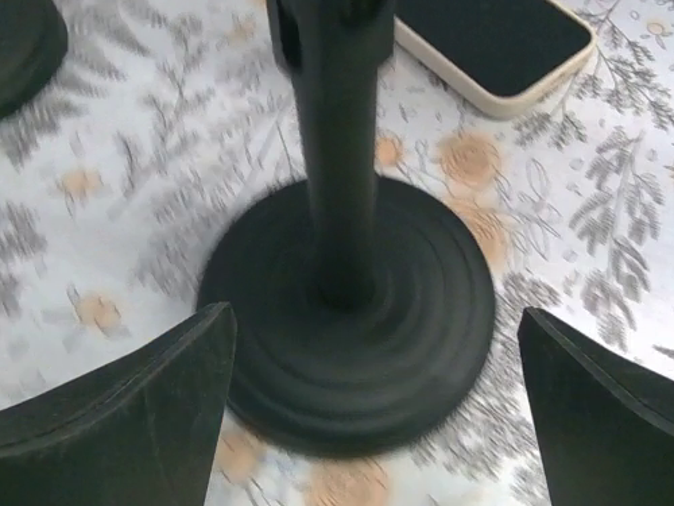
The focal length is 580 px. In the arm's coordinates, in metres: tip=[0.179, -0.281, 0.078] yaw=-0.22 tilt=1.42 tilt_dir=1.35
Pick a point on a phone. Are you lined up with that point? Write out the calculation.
Phone: at (494, 37)
Going straight down, the gripper lands at: (374, 387)
Gap right in the picture ≈ 0.055 m
Gap up in the picture ≈ 0.171 m
Picture right, in the arm's axes = (cos(yaw), sin(yaw)) = (cos(-0.22), sin(-0.22)) = (0.976, -0.218)
Picture up, in the arm's axes = (-sin(yaw), cos(yaw)) = (0.218, 0.976)
Move = gap right * picture right + gap up * picture up = 0.055 * (0.976, -0.218) + 0.171 * (0.218, 0.976) = (0.091, 0.155) m
Target = tip + move = (0.179, -0.281) + (0.091, 0.155) = (0.270, -0.126) m
Distance to move = sqrt(0.091^2 + 0.155^2) = 0.180 m
Lined up (within 0.02 m)? 0.180 >= 0.02, so no
